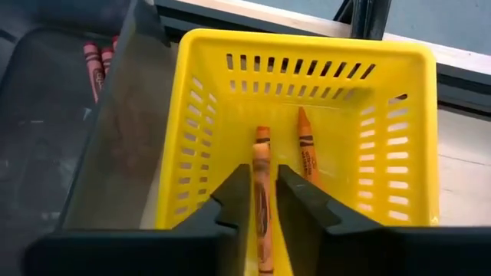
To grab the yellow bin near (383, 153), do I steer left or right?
In the photo, the yellow bin near (383, 153) is found to the right of the gripper.

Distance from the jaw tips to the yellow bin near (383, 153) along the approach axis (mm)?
Along where the gripper points, the separation between its tips and the yellow bin near (383, 153) is 24 millimetres.

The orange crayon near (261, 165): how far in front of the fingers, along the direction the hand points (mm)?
The gripper's remaining advance to be level with the orange crayon near (261, 165) is 21 millimetres.

